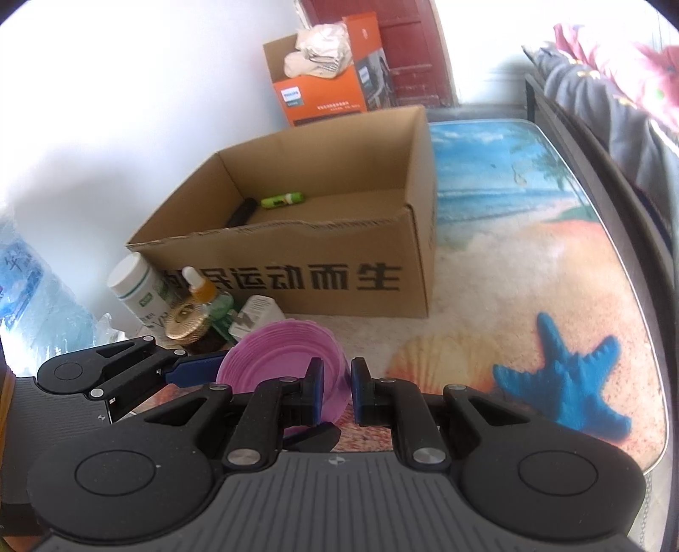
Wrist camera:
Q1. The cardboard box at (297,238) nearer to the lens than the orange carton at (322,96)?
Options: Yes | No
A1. Yes

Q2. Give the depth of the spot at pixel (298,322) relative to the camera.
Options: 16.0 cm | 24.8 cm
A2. 16.0 cm

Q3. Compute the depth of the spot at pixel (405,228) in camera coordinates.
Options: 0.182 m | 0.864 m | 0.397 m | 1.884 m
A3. 0.182 m

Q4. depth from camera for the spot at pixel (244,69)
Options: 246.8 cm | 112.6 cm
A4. 112.6 cm

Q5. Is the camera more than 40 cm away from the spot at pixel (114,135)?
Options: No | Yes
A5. Yes

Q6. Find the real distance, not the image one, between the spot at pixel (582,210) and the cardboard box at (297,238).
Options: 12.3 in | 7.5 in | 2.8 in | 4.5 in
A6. 12.3 in

